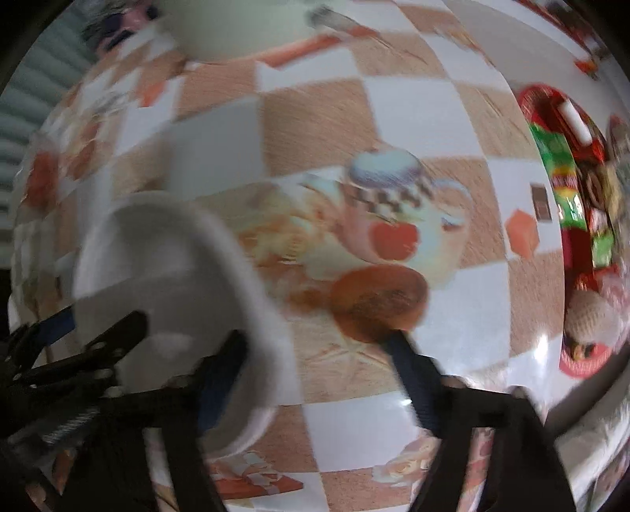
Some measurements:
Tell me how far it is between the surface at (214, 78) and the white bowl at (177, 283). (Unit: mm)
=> roughly 152 millimeters
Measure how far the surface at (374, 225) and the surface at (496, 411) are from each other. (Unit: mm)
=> roughly 101 millimeters
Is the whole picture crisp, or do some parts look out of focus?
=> Some parts are blurry
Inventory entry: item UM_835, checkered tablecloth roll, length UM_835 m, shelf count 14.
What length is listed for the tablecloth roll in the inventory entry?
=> The listed length is UM_835 m.
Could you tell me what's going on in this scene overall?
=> A black gripper is reaching over a table covered with a checkered, kitchen-themed cloth, with one side holding or touching a white bowl. A small brown object sits near one of the gripper's fingers. Off to the side there is a red container filled with assorted colorful items.
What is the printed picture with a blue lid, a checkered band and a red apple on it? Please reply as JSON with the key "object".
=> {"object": "teapot"}
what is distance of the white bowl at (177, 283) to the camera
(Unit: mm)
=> roughly 127 millimeters
